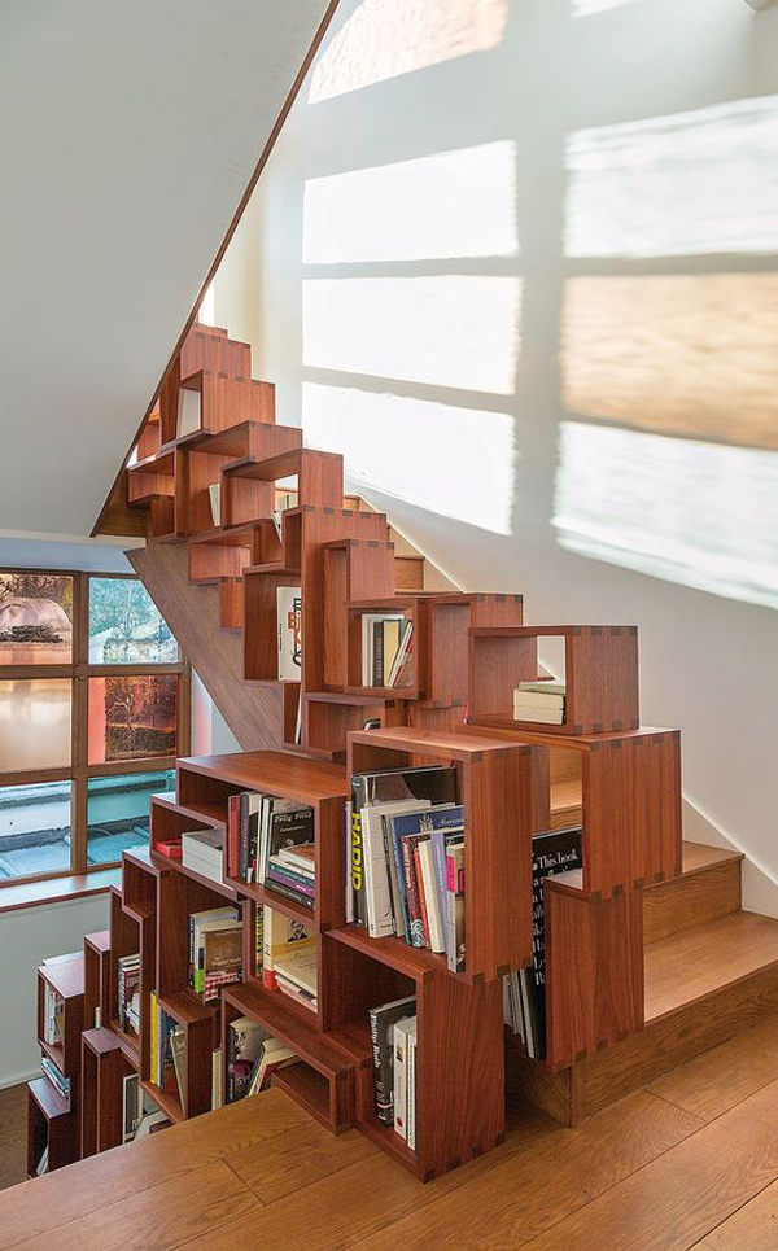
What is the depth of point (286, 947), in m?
2.014
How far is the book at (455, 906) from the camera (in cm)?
152.4
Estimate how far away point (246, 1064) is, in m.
2.020
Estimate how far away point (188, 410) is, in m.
2.994
